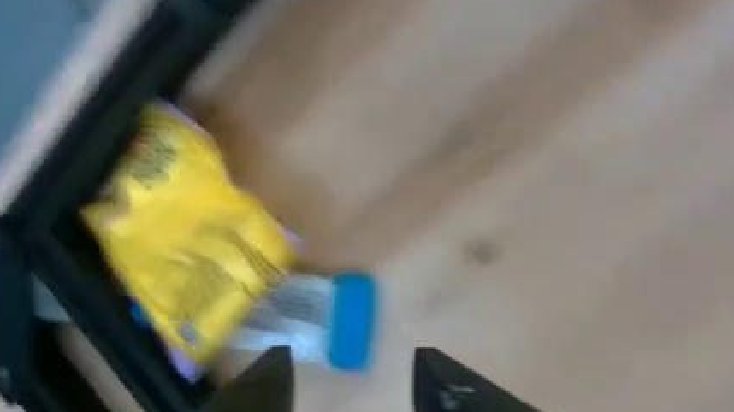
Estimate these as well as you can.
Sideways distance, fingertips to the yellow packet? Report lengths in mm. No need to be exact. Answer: Left by 53 mm
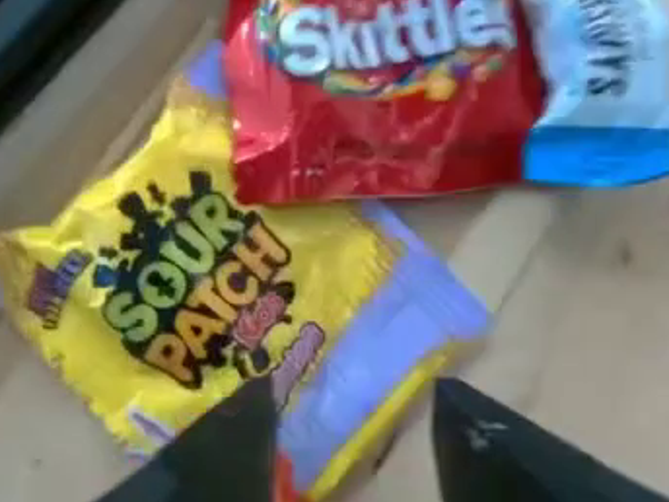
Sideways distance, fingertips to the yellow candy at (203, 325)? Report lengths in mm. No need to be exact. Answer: Left by 31 mm
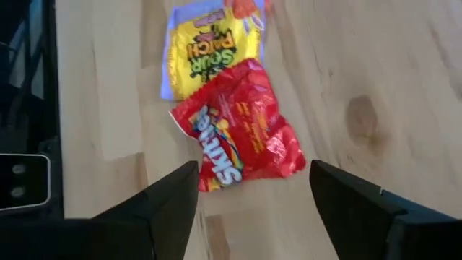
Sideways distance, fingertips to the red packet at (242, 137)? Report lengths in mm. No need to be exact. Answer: Left by 6 mm
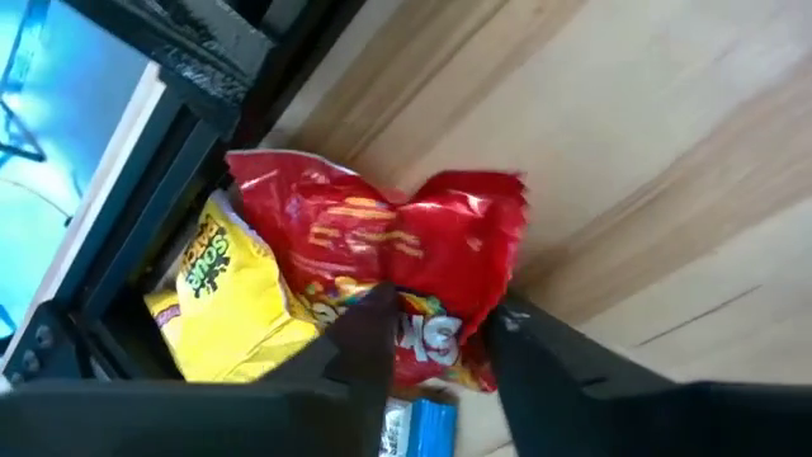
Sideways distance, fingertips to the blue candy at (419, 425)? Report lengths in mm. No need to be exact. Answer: Left by 7 mm
